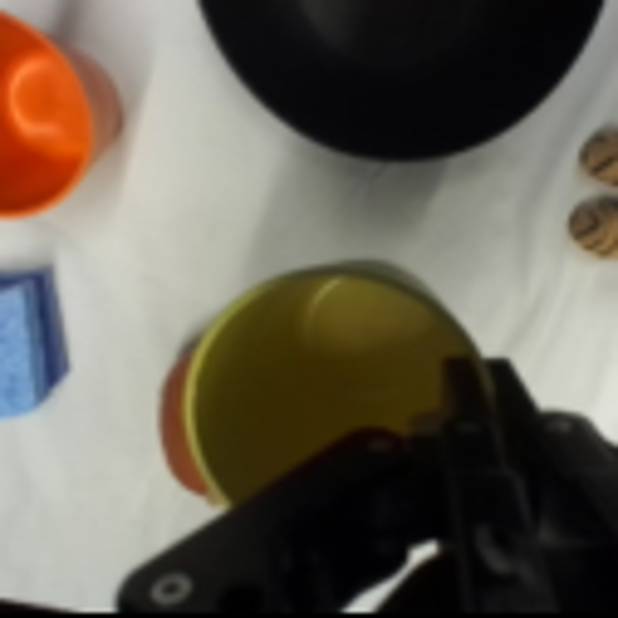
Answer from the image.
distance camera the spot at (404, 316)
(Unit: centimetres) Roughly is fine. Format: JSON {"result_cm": 21}
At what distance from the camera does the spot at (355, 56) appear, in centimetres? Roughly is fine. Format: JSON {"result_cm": 30}
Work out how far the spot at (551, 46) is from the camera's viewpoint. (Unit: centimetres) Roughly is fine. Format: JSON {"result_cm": 26}
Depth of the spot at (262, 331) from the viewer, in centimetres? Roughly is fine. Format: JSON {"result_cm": 19}
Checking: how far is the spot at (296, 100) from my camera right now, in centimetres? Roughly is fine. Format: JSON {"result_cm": 27}
